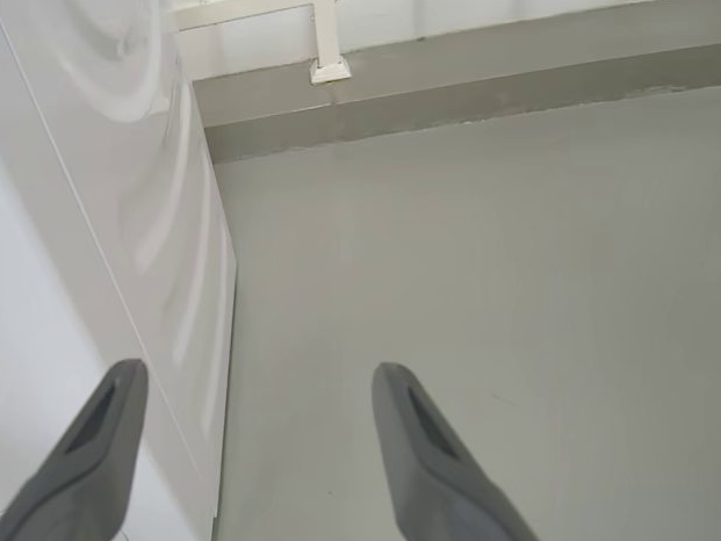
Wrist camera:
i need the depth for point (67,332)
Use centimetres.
26 centimetres.
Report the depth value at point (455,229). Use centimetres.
78 centimetres.
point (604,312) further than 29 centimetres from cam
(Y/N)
Y.
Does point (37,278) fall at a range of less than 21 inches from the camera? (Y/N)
Y.
